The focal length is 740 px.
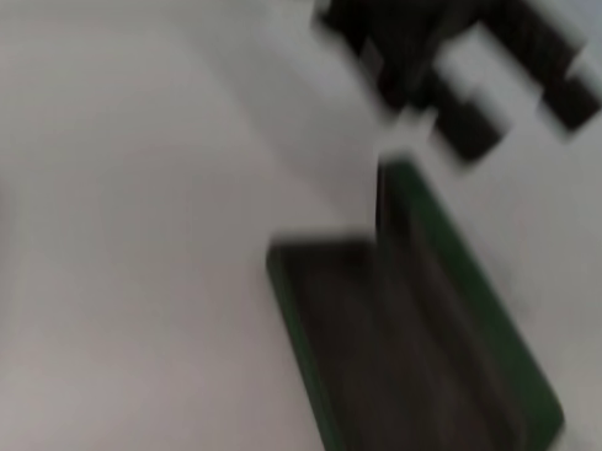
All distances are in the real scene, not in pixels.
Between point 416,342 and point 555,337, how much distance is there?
100 millimetres

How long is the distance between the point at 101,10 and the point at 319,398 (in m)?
0.312

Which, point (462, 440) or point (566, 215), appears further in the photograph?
point (566, 215)

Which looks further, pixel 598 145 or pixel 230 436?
pixel 598 145

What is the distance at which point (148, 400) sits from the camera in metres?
0.347

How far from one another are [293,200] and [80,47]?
173mm

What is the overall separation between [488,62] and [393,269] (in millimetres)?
261

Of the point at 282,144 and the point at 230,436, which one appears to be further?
the point at 282,144

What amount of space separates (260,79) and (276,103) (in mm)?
25

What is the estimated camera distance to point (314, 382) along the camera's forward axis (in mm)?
363

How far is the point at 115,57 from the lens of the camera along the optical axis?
1.593ft

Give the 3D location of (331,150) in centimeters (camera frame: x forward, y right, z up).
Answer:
(48.1, 2.0, 4.8)

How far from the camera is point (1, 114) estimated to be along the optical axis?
0.430 metres

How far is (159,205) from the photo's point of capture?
0.419m

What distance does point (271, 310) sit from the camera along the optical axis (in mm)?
396

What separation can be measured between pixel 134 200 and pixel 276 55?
171 mm

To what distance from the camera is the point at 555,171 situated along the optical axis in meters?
0.530

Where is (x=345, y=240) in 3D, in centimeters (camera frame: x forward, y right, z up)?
(42.2, 2.5, -0.8)

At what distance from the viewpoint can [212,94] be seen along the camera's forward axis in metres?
0.486

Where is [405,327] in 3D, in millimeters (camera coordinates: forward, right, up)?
(390, 55, -54)

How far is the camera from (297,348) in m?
0.377
